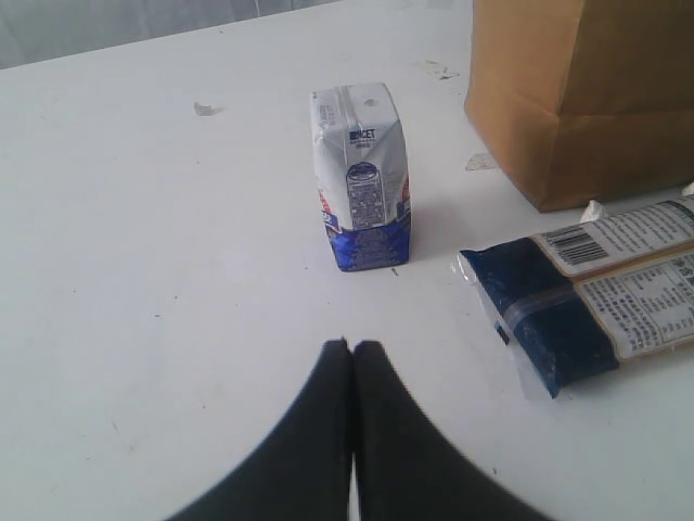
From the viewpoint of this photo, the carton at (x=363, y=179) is 281 mm away.
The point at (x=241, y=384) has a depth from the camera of 279 mm.
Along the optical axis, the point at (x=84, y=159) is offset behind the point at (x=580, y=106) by 170 mm.
